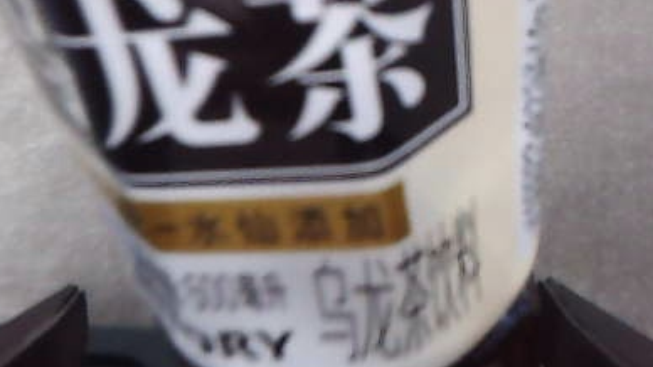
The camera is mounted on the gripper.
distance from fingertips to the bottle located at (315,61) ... 70 mm.
